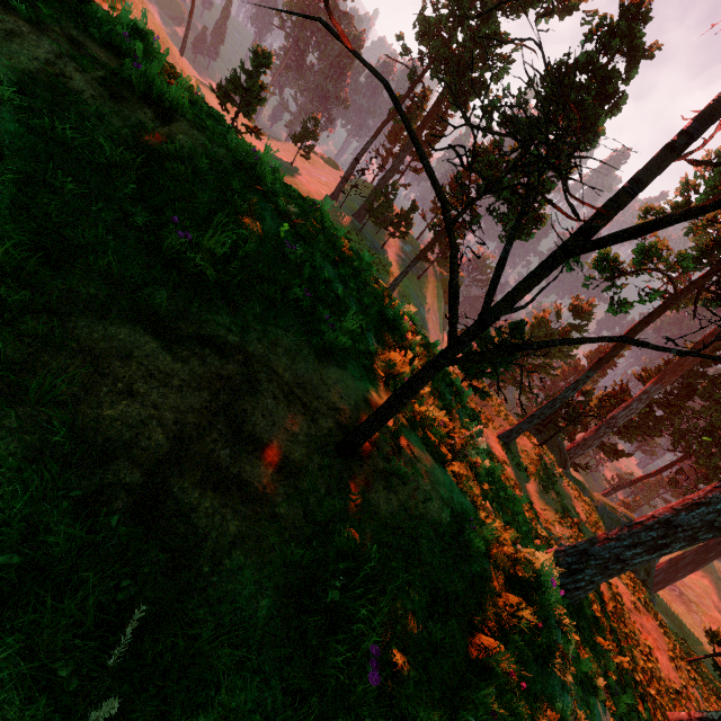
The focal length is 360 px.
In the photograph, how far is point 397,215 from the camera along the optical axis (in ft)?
128

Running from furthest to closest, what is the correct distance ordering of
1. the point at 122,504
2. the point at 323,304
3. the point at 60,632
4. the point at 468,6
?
1. the point at 468,6
2. the point at 323,304
3. the point at 122,504
4. the point at 60,632

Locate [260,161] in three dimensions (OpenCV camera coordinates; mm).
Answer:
(-1243, -2480, 4496)

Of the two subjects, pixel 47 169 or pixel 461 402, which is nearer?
pixel 47 169

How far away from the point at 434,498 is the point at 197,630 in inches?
99.4

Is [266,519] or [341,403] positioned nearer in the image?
[266,519]

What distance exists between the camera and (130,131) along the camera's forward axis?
3.44 m

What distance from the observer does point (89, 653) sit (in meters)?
1.52

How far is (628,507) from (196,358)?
73.2m

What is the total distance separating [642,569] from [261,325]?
34104 mm

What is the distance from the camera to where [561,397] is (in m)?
18.5

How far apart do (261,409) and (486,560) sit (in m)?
2.99

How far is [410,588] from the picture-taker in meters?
2.98

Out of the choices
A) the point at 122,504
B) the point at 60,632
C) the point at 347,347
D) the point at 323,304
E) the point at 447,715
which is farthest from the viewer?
the point at 323,304

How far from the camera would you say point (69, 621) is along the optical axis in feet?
4.95

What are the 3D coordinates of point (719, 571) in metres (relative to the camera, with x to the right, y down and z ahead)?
(56.55, 33.29, 56.81)

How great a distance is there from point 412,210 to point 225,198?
38246 mm

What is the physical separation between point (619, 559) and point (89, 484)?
11.7 metres

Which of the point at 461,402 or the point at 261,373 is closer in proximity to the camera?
the point at 261,373

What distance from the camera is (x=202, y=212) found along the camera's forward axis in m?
3.54

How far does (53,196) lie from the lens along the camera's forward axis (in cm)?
270

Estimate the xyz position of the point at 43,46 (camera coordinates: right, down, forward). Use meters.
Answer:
(-2.85, -2.82, 3.24)

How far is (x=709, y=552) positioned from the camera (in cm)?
3406
